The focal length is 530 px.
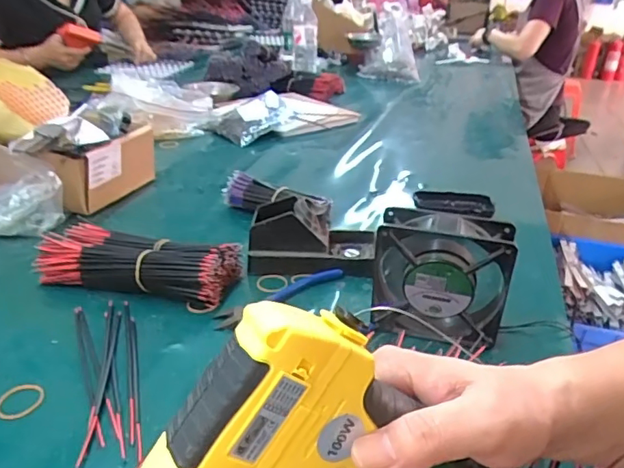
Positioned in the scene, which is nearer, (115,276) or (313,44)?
(115,276)

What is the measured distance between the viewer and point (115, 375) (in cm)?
45.7

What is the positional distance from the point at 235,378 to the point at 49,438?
0.305 metres

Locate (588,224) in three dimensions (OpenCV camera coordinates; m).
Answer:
(0.936, -0.034, 1.734)

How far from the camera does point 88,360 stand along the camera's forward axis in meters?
0.474

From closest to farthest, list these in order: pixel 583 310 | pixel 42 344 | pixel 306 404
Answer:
pixel 306 404 < pixel 42 344 < pixel 583 310

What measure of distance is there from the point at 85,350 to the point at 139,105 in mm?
673

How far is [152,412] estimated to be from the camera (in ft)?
1.377

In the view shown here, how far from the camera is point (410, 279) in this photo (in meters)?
0.472

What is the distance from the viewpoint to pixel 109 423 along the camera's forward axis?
0.410 metres

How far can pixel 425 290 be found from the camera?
0.474 meters

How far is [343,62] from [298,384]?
176.0 centimetres

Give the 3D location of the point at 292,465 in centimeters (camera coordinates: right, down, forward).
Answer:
(-0.7, 8.2, 18.7)

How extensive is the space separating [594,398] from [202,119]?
3.258ft

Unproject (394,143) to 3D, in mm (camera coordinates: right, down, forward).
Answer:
(178, -195, 1121)

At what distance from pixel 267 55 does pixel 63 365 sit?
44.28 inches

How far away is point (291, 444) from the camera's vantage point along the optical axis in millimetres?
185

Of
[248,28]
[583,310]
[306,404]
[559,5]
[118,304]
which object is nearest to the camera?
[306,404]

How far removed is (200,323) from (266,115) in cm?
64.3

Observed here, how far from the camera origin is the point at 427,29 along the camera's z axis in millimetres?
2210

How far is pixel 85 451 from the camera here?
383 millimetres

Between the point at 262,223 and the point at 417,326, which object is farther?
the point at 262,223

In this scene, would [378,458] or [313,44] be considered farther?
[313,44]
